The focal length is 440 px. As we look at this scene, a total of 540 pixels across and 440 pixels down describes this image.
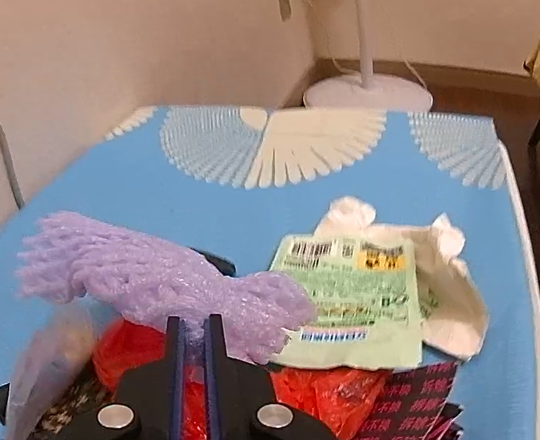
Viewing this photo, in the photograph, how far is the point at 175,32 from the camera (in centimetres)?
64.9

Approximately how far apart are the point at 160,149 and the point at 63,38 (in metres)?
0.172

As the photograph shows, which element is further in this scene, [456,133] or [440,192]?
[456,133]

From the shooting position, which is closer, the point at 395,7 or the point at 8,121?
the point at 8,121

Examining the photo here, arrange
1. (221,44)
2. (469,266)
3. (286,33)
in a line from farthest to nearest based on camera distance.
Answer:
(286,33) → (221,44) → (469,266)

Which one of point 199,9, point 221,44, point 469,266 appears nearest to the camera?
point 469,266

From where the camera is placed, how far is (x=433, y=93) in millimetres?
1318

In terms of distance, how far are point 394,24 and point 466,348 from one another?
4.319 feet

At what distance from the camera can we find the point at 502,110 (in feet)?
3.991

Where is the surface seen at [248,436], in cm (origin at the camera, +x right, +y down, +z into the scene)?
(-0.3, 4.1, 7.6)

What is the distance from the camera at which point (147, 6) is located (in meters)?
0.571

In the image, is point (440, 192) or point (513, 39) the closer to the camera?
point (440, 192)

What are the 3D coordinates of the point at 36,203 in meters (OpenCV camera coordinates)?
(-0.235, -0.017, 0.405)

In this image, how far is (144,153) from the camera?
47.5 cm

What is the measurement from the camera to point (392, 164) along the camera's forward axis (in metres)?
0.405

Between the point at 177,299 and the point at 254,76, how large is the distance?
2.992 feet

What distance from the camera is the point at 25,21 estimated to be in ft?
1.219

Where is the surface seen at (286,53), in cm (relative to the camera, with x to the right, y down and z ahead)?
(5.7, -46.6, 118.7)

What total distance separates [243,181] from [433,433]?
297mm

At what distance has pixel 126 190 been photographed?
1.375 feet

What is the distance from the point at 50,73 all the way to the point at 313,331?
38.3 cm

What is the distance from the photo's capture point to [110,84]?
520mm

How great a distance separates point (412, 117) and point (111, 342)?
0.393m
